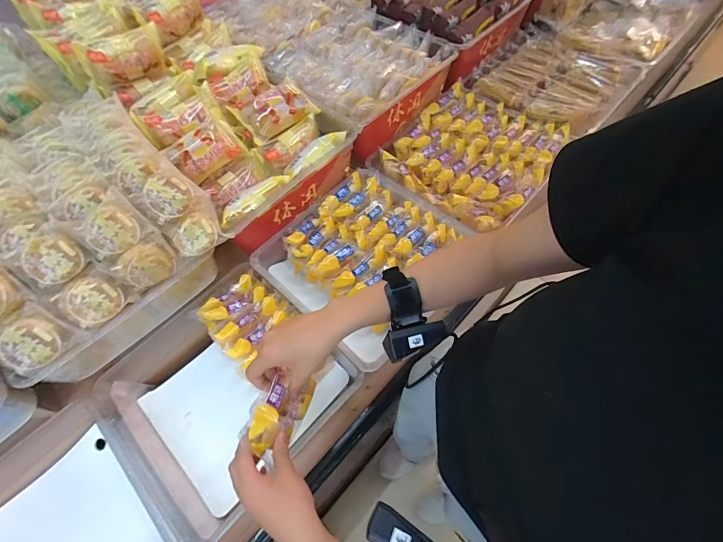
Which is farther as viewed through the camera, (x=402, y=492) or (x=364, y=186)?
(x=402, y=492)

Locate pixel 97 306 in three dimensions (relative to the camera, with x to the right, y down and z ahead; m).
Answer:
(-0.347, 0.047, 0.472)

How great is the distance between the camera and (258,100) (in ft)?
2.048

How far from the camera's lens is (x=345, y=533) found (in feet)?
3.505

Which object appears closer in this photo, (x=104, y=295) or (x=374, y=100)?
(x=104, y=295)

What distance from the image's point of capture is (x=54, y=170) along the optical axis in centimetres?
48.4

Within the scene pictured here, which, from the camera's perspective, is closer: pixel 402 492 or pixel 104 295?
pixel 104 295

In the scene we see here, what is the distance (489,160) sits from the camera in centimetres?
70.5

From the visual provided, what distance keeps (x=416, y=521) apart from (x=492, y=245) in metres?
1.076

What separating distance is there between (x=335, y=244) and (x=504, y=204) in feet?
1.010

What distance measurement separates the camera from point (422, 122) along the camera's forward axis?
2.473 feet

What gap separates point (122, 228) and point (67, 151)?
0.159 metres

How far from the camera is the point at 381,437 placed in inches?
44.65

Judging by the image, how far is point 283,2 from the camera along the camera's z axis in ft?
2.734

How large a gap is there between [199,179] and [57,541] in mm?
608

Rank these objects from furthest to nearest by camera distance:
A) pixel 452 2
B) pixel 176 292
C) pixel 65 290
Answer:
pixel 452 2 → pixel 176 292 → pixel 65 290

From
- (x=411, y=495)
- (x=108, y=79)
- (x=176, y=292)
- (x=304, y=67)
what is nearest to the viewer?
(x=176, y=292)

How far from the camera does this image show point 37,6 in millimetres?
618

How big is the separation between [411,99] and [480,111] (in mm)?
164

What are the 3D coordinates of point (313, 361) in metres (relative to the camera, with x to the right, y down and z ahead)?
(-0.052, 0.098, 0.389)

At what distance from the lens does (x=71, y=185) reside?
18.38 inches

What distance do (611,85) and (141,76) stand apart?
964 mm

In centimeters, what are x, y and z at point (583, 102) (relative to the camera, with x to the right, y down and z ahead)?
(47.1, -35.8, 76.0)
